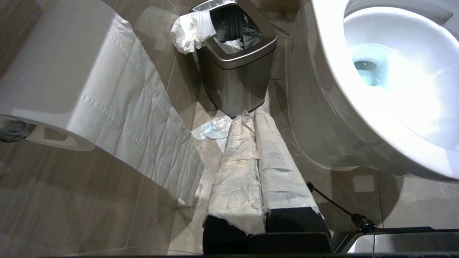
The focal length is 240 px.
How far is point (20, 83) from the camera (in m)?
0.142
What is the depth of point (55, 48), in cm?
15.4
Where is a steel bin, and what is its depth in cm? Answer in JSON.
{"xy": [237, 68], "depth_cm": 58.8}
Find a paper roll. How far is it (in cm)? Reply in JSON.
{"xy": [53, 71], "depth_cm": 14.9}
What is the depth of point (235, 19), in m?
0.685
